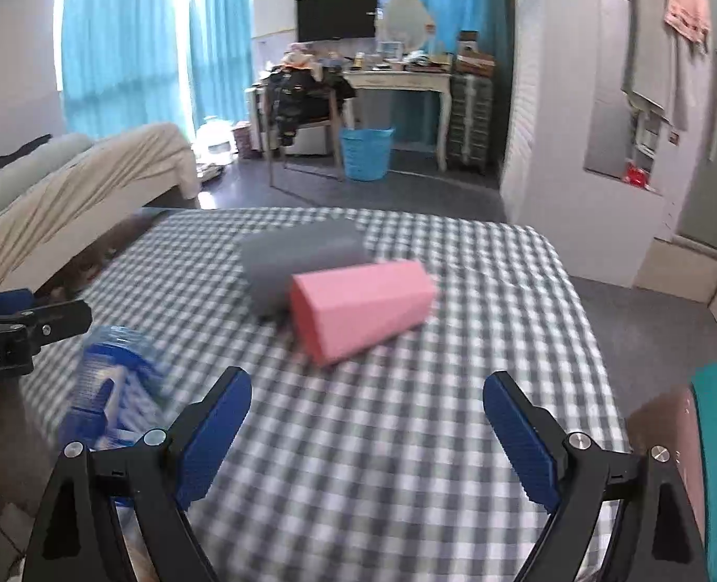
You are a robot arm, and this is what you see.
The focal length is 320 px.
(1) What's the as-the-crow-flies distance from the pink cup @ column 364, row 306 to the bottle @ column 112, row 382? Round it.
Solution: 0.18 metres
(2) How far off is the point at column 527, row 432 from the grey cup @ column 298, row 259? Round it.
Solution: 0.21 metres
(3) Judging by depth only, is the grey cup @ column 298, row 259 nearer to the viewer than the point at column 381, row 105? (Y/N)
Solution: Y
(4) The point at column 295, row 450: how much farther than the point at column 493, row 395? Round it.
Solution: 0.08 metres
(5) distance camera the bottle @ column 112, row 382
Round it.
Solution: 0.15 metres
(6) How far does the point at column 525, row 470 lie from the point of view of this shot? Round it.
Solution: 0.07 metres
(7) Tell me the distance from the viewpoint to the pink cup @ column 364, row 306. Round it.
Solution: 0.22 metres
(8) I want the one farther from the camera, the point at column 518, row 188 or the point at column 203, row 129.
Solution: the point at column 203, row 129
